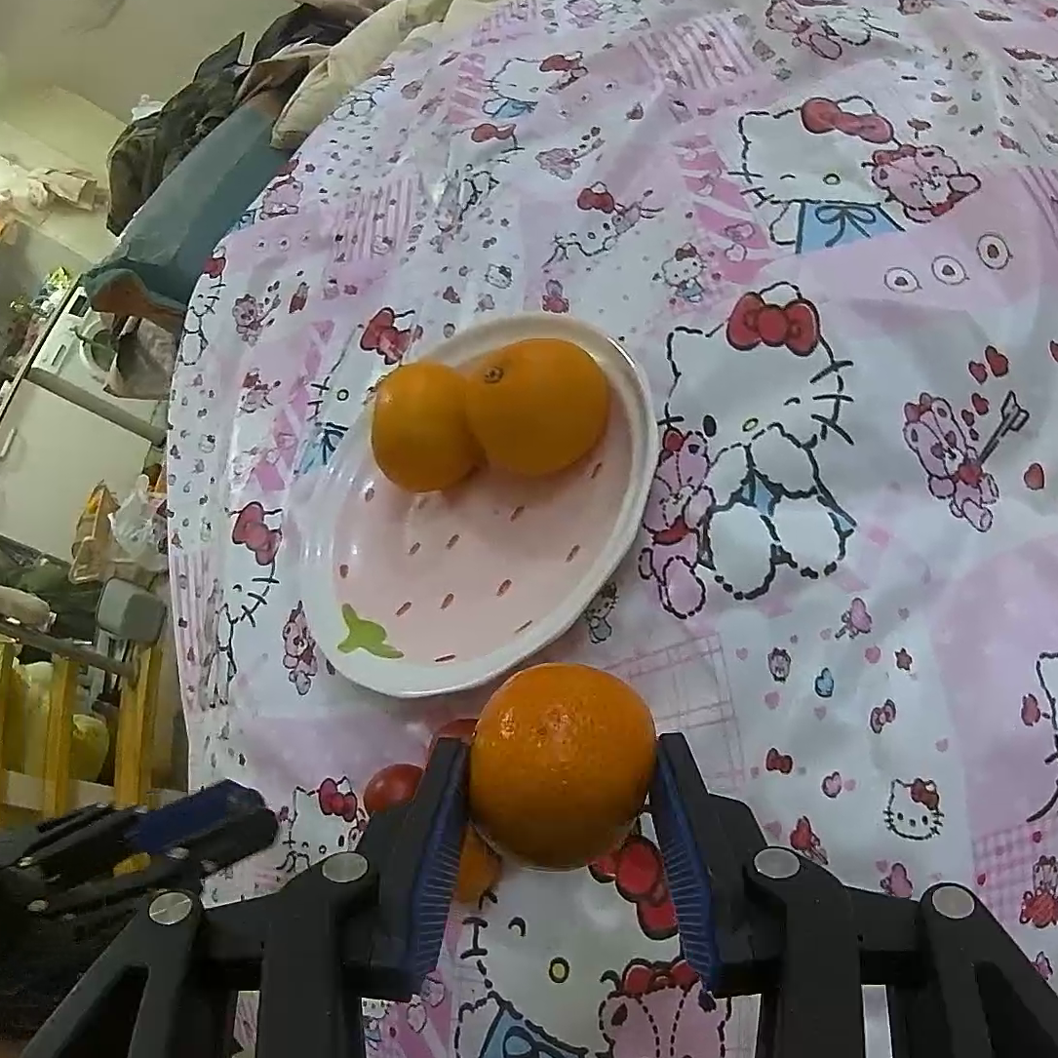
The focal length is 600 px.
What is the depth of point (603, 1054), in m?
0.159
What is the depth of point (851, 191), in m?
0.209
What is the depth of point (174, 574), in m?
0.449
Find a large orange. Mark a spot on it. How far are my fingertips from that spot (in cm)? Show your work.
Where the fingertips would meet: pixel (565, 768), depth ≈ 12.9 cm
Large orange: pixel (565, 737), depth ≈ 10.3 cm
Forward = object depth - fingertip depth = 10.3 - 12.9 = -2.6 cm
Right of the fingertips ≈ 0.0 cm
Down from the fingertips ≈ -1.3 cm
Straight-line distance = √(forward² + right² + down²) = √((-2.6)² + 0.0² + (-1.3)²) = 2.9 cm
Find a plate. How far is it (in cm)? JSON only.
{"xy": [424, 592], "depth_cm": 28.8}
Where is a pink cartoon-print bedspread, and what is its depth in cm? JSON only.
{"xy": [976, 271], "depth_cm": 16.6}
